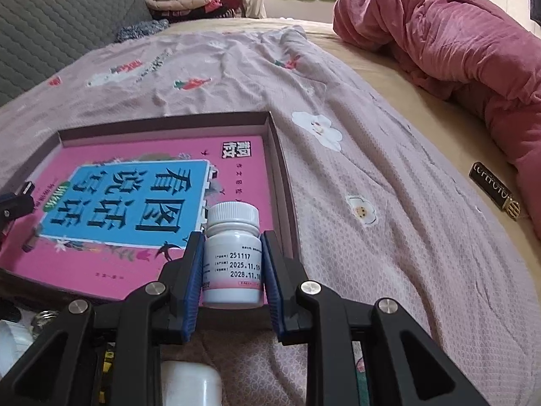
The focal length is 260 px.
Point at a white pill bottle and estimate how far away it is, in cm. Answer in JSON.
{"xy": [233, 257], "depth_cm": 9.8}
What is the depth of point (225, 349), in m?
0.130
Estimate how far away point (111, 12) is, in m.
1.112
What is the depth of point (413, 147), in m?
0.288
